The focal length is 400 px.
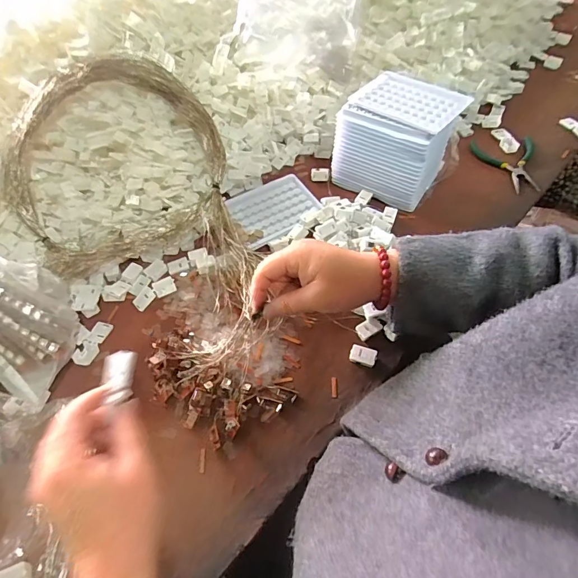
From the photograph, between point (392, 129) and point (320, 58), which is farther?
point (320, 58)

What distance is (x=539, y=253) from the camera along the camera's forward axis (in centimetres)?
34.9

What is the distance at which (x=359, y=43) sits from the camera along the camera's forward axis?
70.4 centimetres

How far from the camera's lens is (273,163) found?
25.35 inches

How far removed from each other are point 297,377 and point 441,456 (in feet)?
0.659

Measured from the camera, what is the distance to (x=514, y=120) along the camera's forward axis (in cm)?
69.7

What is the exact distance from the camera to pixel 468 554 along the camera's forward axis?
0.651 feet

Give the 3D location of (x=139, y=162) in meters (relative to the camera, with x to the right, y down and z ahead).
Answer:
(-0.207, -0.176, 0.561)

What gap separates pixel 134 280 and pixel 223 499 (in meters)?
0.285

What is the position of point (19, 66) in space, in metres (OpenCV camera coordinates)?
(-0.395, -0.326, 0.593)

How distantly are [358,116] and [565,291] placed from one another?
1.187ft

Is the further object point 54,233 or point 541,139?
point 541,139

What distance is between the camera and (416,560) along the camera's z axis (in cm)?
21.5

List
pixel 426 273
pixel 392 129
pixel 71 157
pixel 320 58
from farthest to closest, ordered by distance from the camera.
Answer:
pixel 320 58 → pixel 71 157 → pixel 392 129 → pixel 426 273

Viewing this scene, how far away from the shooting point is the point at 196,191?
0.579 m

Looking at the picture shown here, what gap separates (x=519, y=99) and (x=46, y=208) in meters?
0.820

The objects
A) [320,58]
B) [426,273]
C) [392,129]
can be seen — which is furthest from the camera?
[320,58]

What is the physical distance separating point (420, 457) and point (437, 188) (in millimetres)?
423

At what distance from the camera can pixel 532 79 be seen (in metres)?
0.792

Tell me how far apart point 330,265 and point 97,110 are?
1.493 ft

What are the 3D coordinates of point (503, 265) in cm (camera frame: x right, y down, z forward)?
(18.2, -2.0, 34.4)

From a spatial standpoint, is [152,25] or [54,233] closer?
[54,233]

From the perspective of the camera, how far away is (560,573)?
168 mm
